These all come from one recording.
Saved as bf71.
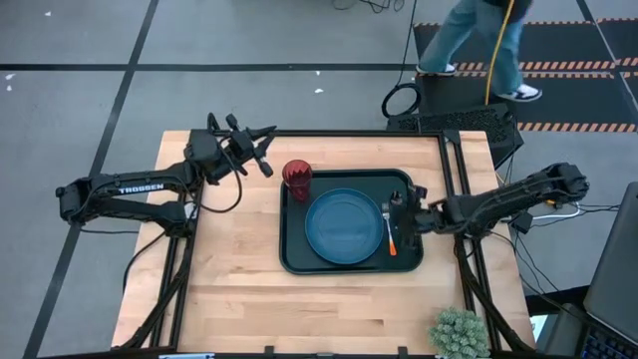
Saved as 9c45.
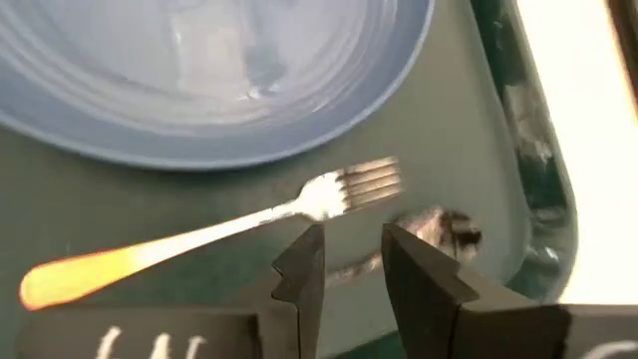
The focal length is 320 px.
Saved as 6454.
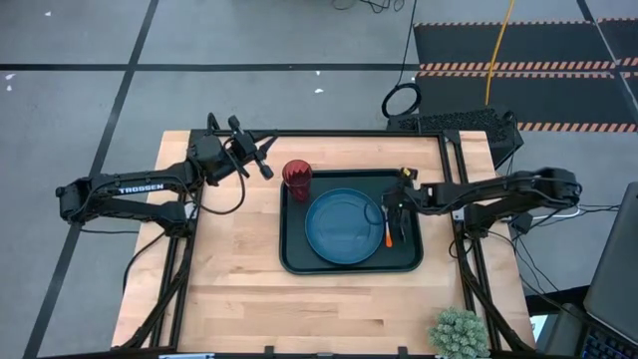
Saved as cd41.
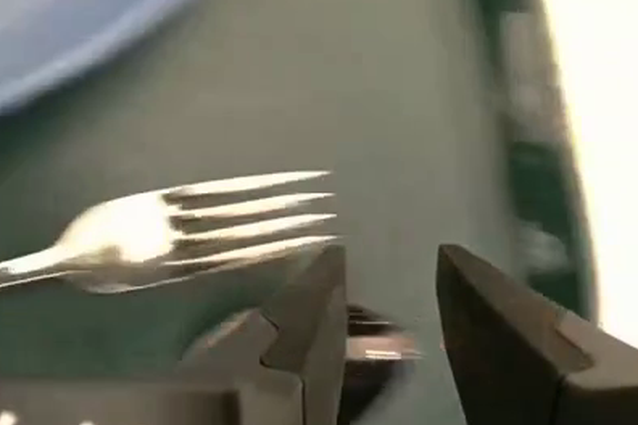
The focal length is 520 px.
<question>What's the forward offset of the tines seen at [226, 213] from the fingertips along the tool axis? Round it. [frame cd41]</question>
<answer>2 cm.</answer>
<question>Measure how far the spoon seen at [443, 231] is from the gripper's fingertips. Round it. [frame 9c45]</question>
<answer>9 cm.</answer>
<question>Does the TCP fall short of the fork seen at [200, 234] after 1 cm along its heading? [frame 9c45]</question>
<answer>Yes.</answer>
